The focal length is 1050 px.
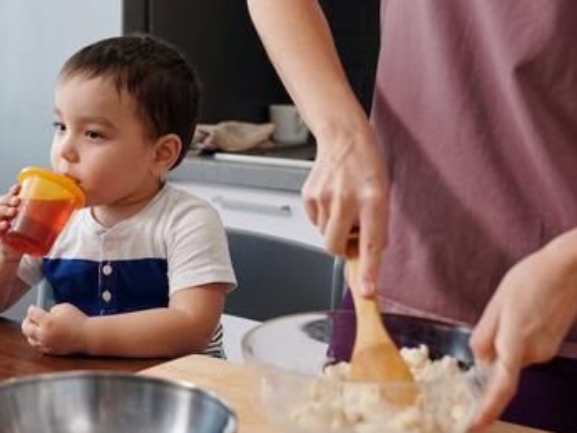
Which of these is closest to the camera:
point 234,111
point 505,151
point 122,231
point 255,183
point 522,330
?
point 522,330

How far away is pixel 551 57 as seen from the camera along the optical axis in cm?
95

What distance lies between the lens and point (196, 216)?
1.41 metres

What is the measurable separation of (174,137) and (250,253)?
23 cm

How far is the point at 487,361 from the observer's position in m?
0.81

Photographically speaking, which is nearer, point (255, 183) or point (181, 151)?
point (181, 151)

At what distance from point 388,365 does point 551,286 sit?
0.45 feet

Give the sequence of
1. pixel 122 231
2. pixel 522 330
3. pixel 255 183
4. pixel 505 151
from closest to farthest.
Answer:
pixel 522 330, pixel 505 151, pixel 122 231, pixel 255 183

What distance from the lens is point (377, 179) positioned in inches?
32.4

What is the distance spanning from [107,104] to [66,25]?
120cm

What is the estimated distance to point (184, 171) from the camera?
2.35 m

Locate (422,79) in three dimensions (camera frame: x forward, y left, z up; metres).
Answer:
(1.03, -0.13, 0.13)

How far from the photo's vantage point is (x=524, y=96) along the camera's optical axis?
3.13ft

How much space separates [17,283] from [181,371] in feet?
1.64

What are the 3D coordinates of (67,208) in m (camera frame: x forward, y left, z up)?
(1.11, 0.24, 0.01)

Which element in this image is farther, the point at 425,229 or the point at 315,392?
the point at 425,229

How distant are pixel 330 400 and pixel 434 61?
39 centimetres

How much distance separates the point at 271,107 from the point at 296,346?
76.3 inches

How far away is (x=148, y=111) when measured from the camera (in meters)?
1.39

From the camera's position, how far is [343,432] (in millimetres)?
749

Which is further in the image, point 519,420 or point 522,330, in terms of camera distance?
point 519,420

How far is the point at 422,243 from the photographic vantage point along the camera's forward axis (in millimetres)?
1040

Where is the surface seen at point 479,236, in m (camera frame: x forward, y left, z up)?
(1.01, -0.18, -0.02)
